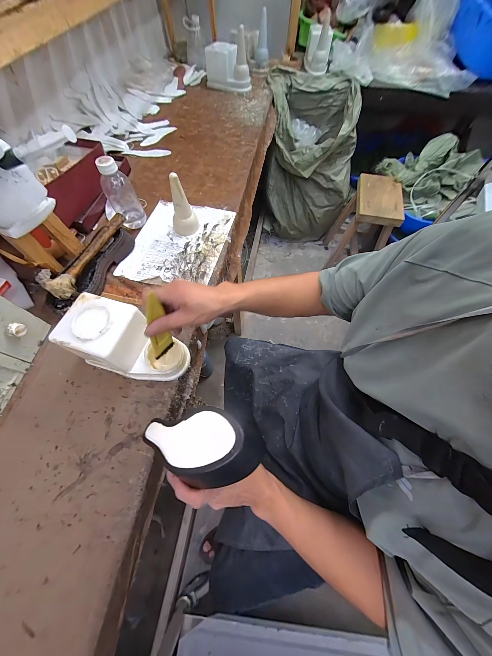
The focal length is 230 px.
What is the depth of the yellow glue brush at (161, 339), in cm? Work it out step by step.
Edge pixels: (150, 292), (164, 354)
Actual span parallel to the image plane ≈ 9.5 cm
Span in pixels = √((164 − 150)² + (354 − 292)²) = 64 px
Depth = focal length × actual span ÷ span in pixels = 230 × 9.5 ÷ 64 = 34.1 cm
